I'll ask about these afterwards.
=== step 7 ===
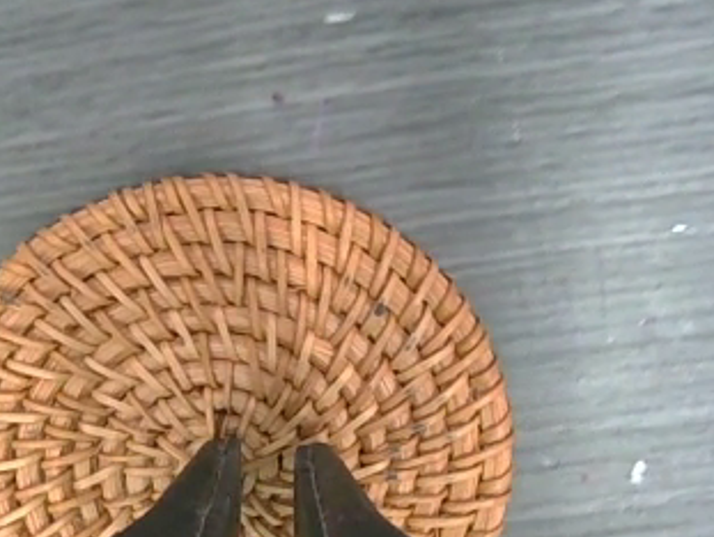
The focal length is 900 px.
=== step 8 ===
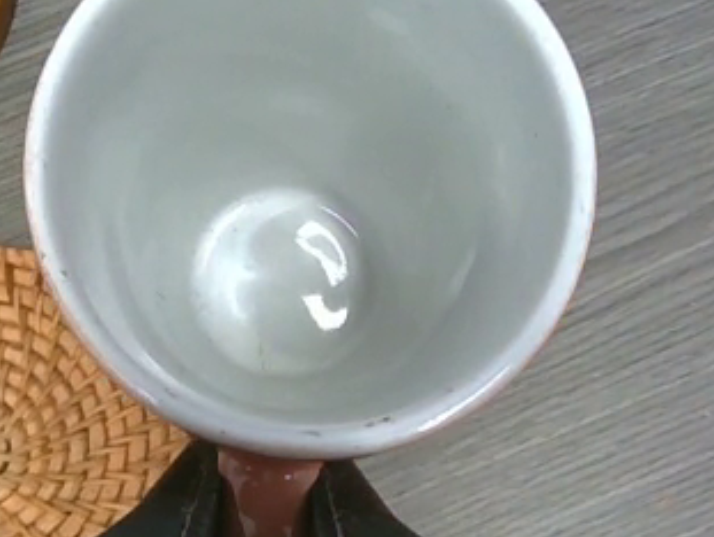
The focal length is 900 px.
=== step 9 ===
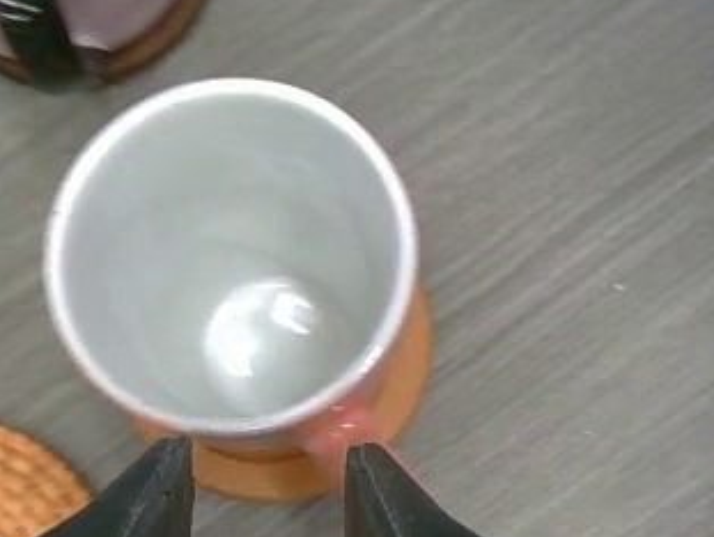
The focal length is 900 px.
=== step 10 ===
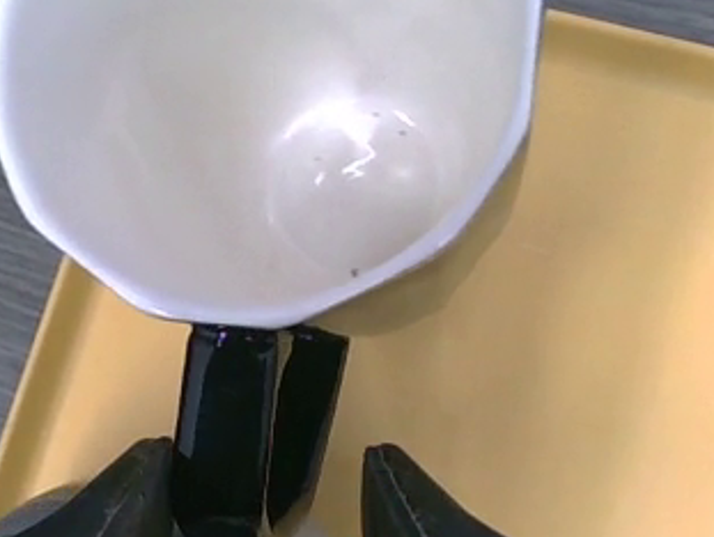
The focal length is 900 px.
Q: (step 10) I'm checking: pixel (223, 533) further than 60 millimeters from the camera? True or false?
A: True.
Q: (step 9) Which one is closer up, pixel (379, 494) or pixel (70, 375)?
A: pixel (379, 494)
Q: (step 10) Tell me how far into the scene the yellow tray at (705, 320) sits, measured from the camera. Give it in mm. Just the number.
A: 221
